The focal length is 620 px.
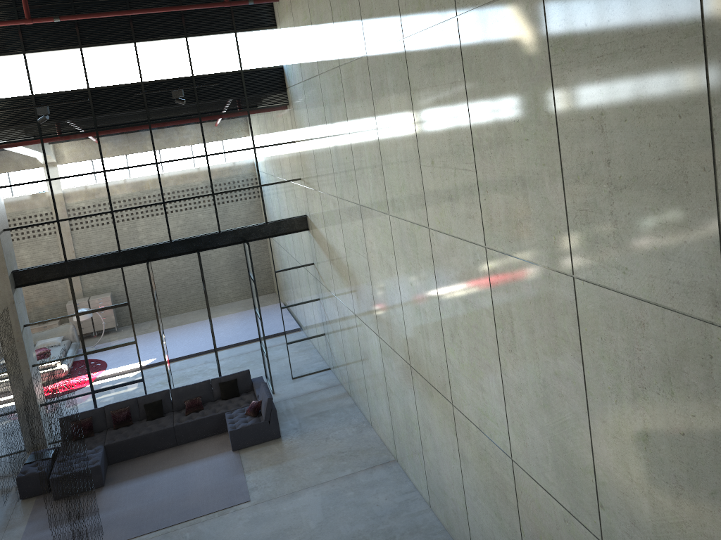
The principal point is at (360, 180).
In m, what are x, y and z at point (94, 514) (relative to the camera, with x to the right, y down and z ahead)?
(-4.49, 5.66, 10.45)

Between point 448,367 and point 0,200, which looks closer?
point 448,367

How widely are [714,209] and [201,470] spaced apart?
1060cm

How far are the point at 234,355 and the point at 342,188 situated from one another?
809 centimetres

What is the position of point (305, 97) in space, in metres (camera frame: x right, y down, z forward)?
(-1.11, -1.68, 12.59)

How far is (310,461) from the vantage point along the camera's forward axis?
1112cm

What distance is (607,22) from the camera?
13.2 ft

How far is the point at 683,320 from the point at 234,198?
448 inches

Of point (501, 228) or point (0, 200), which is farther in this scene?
point (0, 200)

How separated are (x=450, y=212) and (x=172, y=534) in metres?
7.08

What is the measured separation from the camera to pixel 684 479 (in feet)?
13.4

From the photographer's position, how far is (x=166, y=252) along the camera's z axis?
13.7 m

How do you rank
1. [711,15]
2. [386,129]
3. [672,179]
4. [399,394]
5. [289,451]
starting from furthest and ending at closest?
[289,451], [399,394], [386,129], [672,179], [711,15]

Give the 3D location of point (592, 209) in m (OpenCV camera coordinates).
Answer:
(1.69, 0.21, 4.49)

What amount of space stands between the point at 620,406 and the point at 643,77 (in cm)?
244

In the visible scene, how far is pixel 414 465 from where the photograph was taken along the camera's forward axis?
9786mm

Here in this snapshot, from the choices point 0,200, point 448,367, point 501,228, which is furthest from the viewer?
point 0,200

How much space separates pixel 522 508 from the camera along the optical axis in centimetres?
641

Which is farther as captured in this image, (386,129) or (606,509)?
(386,129)

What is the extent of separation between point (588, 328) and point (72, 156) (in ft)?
37.8

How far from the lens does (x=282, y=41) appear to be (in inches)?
545

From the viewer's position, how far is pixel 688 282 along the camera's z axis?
3740 mm

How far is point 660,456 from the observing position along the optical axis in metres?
4.25
